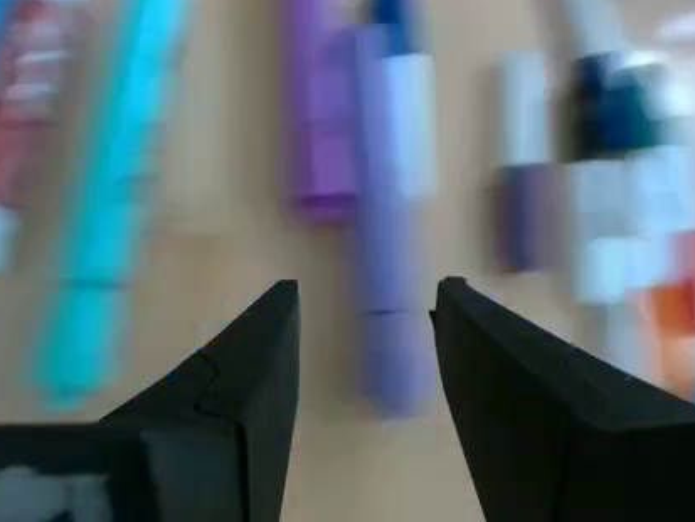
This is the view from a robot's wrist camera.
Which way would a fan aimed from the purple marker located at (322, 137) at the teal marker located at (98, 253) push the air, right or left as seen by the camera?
left
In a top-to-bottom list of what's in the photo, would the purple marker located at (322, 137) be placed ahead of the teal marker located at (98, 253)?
yes
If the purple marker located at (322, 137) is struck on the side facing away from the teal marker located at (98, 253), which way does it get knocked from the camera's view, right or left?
left
